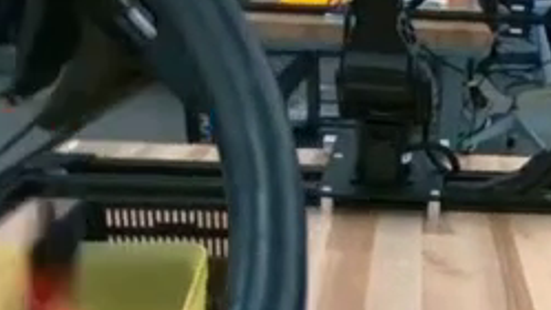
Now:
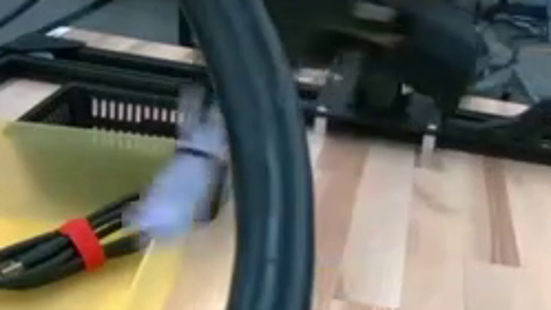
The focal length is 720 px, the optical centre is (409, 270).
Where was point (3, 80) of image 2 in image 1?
[20, 202]
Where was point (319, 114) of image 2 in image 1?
[324, 193]
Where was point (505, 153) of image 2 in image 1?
[510, 208]
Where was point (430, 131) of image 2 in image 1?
[434, 197]
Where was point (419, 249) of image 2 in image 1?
out of view
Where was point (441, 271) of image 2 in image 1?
out of view
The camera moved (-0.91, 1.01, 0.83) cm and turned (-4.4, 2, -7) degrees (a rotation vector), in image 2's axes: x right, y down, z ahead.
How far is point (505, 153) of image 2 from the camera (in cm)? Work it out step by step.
Match in image 1: (510, 208)
Lens distortion: small
With the camera's turn undone = (510, 208) rotated by (4.4, -2, 7) degrees = (496, 164)
Shift in y = 164 − 153 = 11 px
Pixels from centre = 164 − 270 = -106 px
Depth = (focal length × move down − pixels from centre × move ahead) ÷ shift = (720 × 1.01 − (-106) × 0.83) ÷ 11 = (727.2 − (-87.98)) ÷ 11 = 815.18 ÷ 11 = 74.1 cm
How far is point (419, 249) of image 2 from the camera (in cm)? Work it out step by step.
Match in image 1: out of view, so can't triangulate
Depth ≈ 54.2 cm
